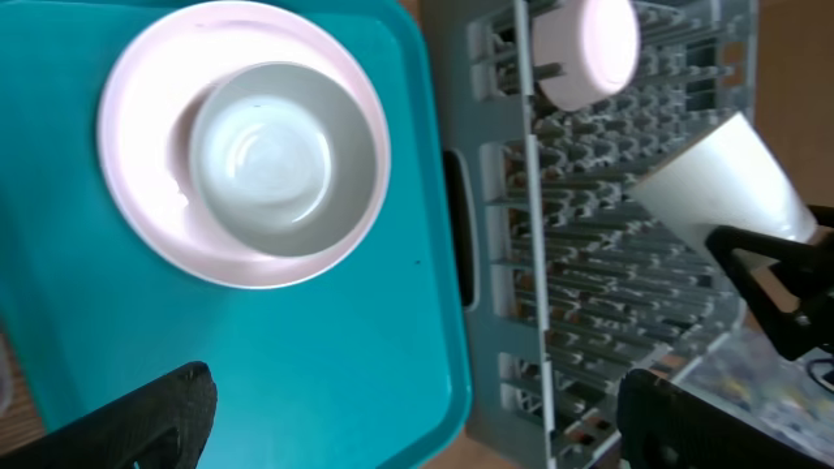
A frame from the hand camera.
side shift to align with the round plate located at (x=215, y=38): Left by 12.9 cm
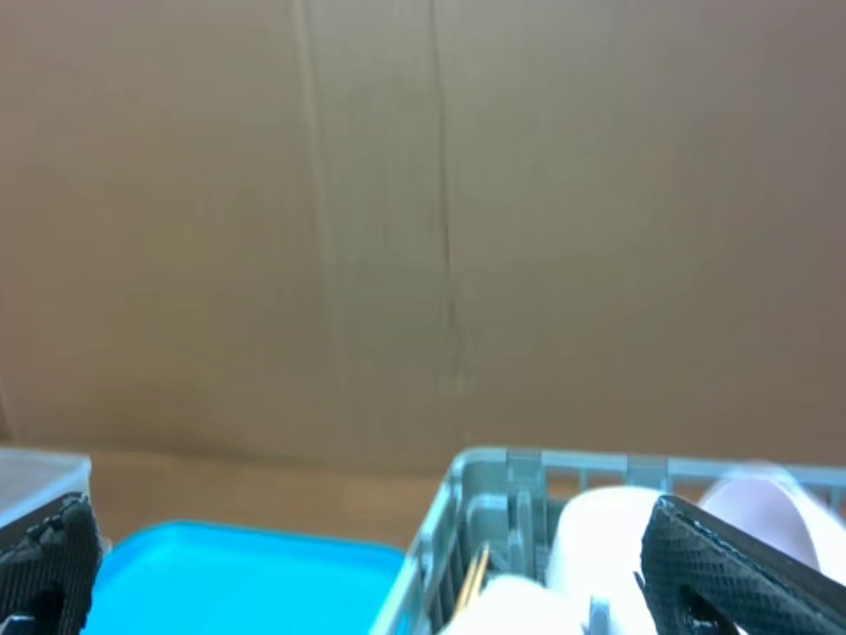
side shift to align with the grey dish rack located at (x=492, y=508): Right by 10.5 cm
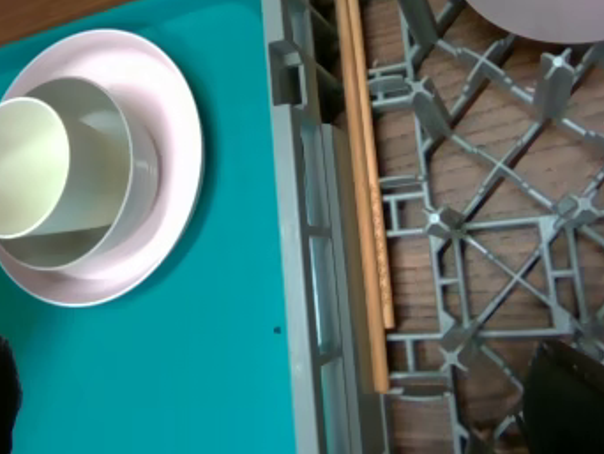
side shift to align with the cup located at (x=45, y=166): Left by 12.0 cm
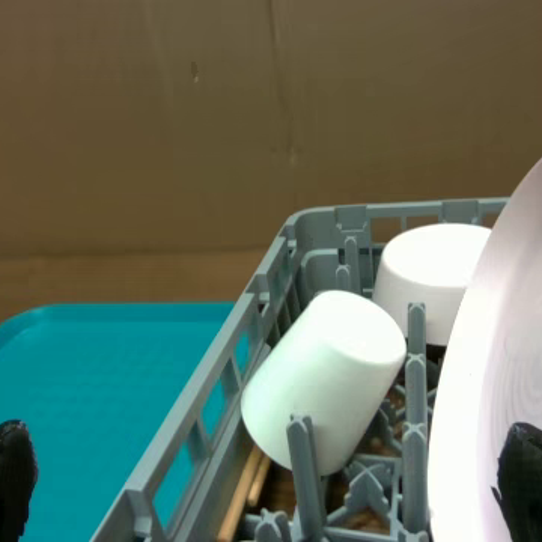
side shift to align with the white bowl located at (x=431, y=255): Right by 11.7 cm
